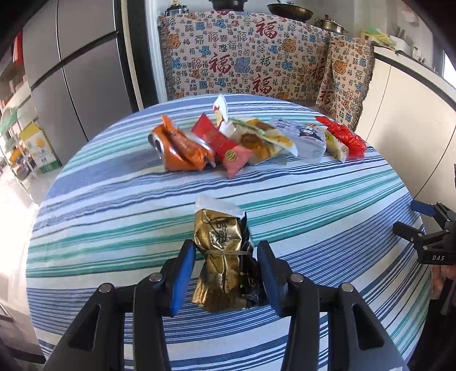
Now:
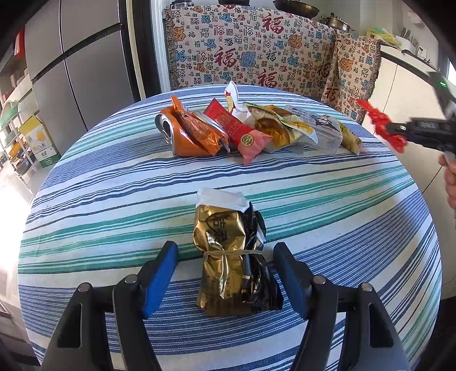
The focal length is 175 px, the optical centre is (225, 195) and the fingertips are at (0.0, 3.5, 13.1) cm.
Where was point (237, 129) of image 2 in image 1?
[222, 144]
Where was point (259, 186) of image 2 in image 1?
[242, 198]
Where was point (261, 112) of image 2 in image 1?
[244, 127]
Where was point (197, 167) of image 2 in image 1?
[186, 181]
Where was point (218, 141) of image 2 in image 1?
[204, 158]
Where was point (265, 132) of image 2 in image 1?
[248, 147]
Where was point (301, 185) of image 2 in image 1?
[282, 195]
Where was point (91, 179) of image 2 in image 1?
[92, 192]
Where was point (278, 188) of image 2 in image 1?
[260, 199]
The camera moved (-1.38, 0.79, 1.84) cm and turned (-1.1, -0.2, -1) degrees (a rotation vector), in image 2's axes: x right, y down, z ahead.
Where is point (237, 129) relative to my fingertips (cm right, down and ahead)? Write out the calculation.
In image 1: (222, 144)
Lens distortion: too large to triangulate
Depth ≈ 16.8 cm
Right of the camera ≈ 1.2 cm
Down from the camera ≈ -6.7 cm
From the fingertips = (right, down, depth) - fingertips = (1.2, -6.7, 16.8) - (0.0, 3.5, 13.1) = (1.2, -10.2, 3.7) cm
Would the fingertips close on that exact spot? no
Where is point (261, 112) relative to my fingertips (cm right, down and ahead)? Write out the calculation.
In image 1: (244, 127)
Lens distortion: too large to triangulate
Depth ≈ 16.7 cm
Right of the camera ≈ 3.8 cm
Down from the camera ≈ -8.8 cm
From the fingertips = (right, down, depth) - fingertips = (3.8, -8.8, 16.7) - (0.0, 3.5, 13.1) = (3.8, -12.3, 3.6) cm
Would the fingertips close on that exact spot? no
